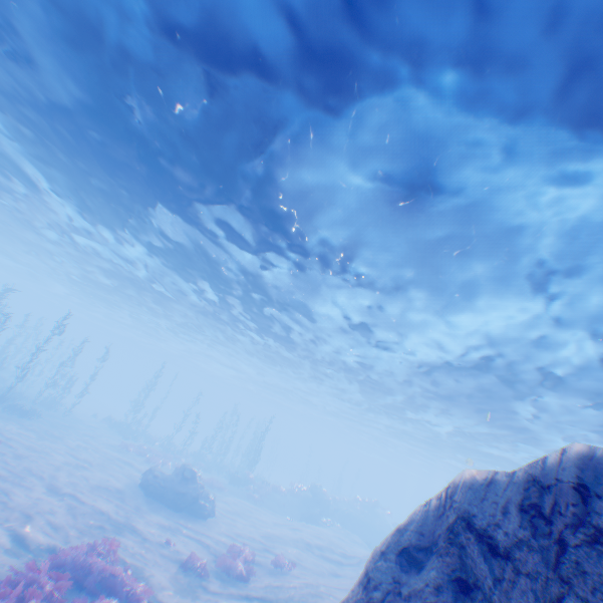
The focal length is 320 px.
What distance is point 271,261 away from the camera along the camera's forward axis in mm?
15083

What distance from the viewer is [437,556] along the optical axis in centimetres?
454

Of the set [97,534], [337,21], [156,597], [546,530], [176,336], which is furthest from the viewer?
[176,336]

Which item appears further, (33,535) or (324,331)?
(324,331)

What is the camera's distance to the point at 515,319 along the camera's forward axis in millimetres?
11793

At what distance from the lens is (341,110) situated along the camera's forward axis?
24.7ft

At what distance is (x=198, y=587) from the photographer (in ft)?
38.3

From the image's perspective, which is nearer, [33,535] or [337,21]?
[337,21]

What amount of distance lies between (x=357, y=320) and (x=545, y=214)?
398 inches

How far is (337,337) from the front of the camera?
20.3m

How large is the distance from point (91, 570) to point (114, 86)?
14434 mm

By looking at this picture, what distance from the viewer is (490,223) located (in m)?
8.66

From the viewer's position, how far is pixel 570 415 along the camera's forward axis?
16984 mm

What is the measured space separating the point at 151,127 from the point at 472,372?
18083 millimetres

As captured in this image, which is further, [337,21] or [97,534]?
[97,534]

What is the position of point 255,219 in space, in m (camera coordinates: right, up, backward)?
(-1.83, 3.23, -12.63)

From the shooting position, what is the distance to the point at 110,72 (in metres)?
9.14

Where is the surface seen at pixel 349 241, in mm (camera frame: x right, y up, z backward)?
(1717, 2152, -11565)

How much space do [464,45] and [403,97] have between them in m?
1.31

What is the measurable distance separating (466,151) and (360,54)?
3045 mm

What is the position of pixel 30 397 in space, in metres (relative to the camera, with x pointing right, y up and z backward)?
(-27.12, -9.65, -31.48)

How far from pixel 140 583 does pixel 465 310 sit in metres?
14.3

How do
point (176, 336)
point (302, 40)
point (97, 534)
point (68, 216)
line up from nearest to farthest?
point (302, 40), point (97, 534), point (68, 216), point (176, 336)
